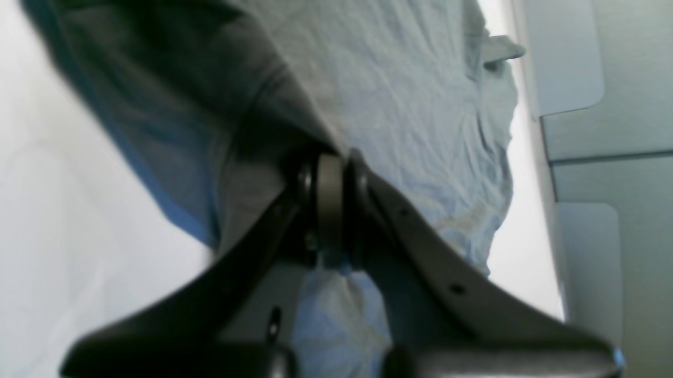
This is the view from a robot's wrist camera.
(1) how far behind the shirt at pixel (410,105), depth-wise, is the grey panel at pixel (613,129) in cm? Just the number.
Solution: 25.6
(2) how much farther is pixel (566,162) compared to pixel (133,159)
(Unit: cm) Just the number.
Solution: 46.8
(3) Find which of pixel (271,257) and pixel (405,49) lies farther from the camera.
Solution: pixel (405,49)
